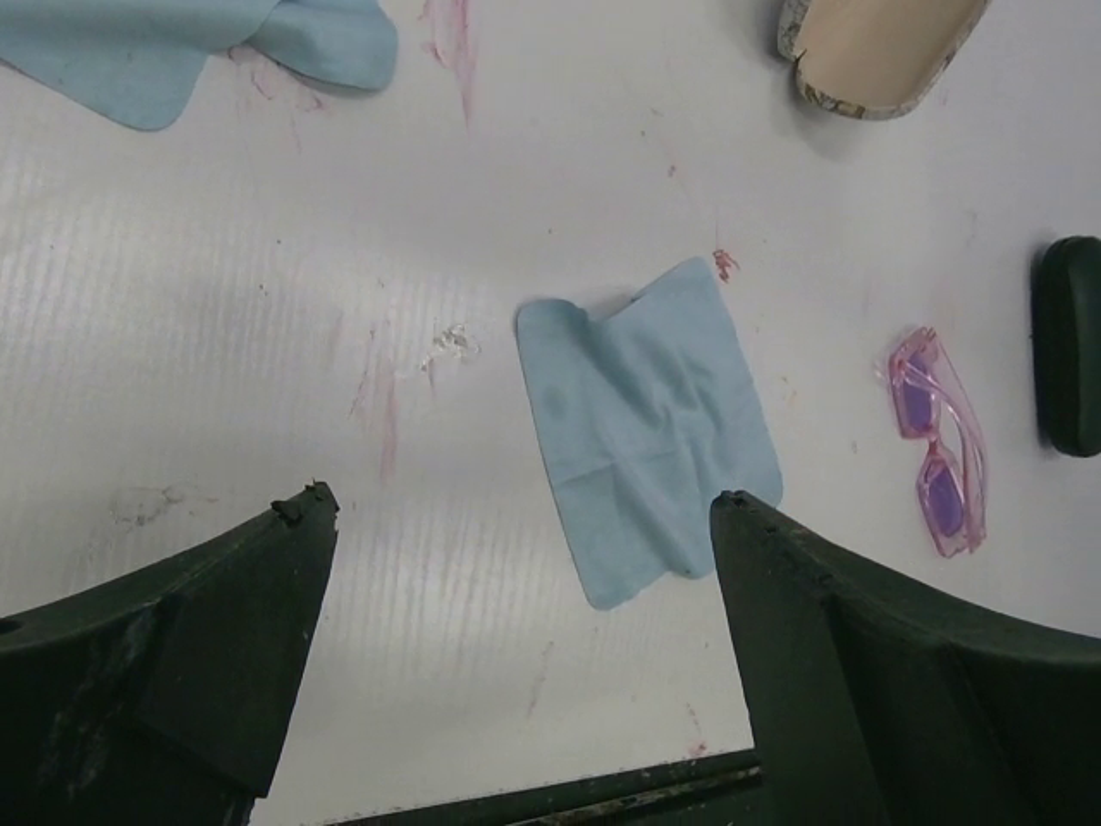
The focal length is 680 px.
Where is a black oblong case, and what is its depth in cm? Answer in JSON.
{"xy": [1069, 271], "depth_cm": 46.1}
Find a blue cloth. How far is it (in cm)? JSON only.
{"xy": [651, 429], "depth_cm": 29.4}
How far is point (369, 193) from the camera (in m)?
0.223
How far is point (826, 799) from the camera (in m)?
0.091
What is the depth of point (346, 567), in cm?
22.4
